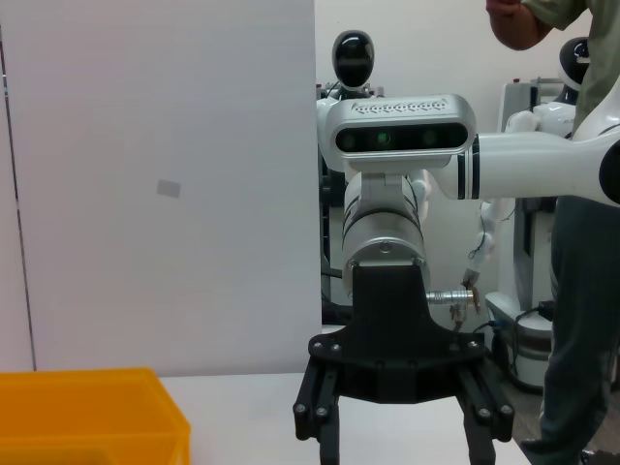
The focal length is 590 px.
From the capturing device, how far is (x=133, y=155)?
0.780m

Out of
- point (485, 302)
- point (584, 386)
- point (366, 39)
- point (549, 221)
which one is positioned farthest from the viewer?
point (485, 302)

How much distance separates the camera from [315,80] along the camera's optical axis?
0.778 metres

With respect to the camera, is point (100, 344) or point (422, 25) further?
point (422, 25)

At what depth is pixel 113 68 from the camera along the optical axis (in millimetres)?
765

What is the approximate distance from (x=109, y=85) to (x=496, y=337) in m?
2.331

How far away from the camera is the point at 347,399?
730 mm

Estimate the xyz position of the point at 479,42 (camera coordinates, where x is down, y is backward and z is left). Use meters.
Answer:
(-0.852, -2.626, -0.775)

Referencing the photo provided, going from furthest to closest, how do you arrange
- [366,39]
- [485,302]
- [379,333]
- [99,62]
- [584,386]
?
[485,302] > [366,39] > [584,386] > [99,62] > [379,333]

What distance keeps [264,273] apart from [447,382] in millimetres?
487

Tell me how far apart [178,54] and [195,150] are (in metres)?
0.123

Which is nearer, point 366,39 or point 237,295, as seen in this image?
point 237,295

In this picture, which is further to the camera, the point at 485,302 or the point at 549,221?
the point at 485,302

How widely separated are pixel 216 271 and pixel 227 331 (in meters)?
0.086

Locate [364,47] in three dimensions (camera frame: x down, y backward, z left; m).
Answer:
(-0.680, -2.152, -0.223)

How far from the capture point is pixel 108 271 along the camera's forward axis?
0.801m

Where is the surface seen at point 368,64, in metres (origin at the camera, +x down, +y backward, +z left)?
(-0.625, -2.167, -0.239)

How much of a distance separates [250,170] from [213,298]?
7.19 inches

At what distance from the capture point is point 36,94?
30.18 inches

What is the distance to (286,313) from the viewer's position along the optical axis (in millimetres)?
816

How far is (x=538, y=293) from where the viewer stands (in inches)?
102.61

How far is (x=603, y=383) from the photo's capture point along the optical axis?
1.389m

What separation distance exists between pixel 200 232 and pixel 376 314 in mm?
494
